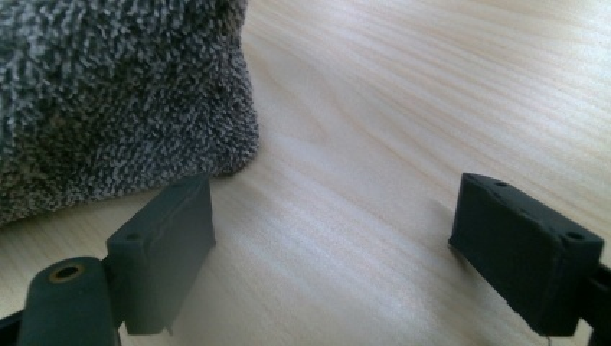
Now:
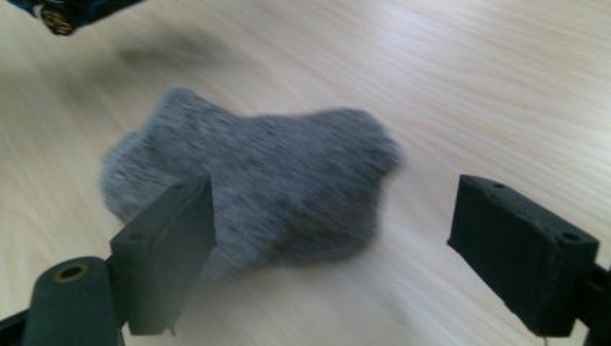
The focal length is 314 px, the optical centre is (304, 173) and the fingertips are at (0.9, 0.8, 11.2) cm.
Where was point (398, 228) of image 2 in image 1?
[287, 139]
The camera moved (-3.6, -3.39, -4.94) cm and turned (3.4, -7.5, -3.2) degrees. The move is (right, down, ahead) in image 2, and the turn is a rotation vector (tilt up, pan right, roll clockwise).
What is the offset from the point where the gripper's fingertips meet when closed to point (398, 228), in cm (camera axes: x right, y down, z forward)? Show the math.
In image 1: (287, 139)
Lens distortion: small
With the camera's turn undone = (287, 139) rotated by (-3.4, 7.5, 3.2) degrees = (330, 158)
Shift in y = 158 − 228 = -70 px
Pixels from centre = 158 − 173 = -15 px
Depth = (focal length × move down − pixels from centre × move ahead) / shift = (314 × (-3.39) − (-15) × (-4.94)) / (-70) = (-1064.46 − 74.1) / (-70) = -1138.56 / (-70) = 16.3 cm
Right of the camera = (x − centre x) × depth / focal length = (398 − 304) × 16.3 / 314 = 4.9 cm
Down from the camera = (y − centre y) × depth / focal length = (228 − 173) × 16.3 / 314 = 2.9 cm
Offset = (right, down, depth) − fingertips = (4.9, 2.9, 16.3) − (0.9, 0.8, 11.2) = (4.0, 2.1, 5.1) cm
Between the fingers? no
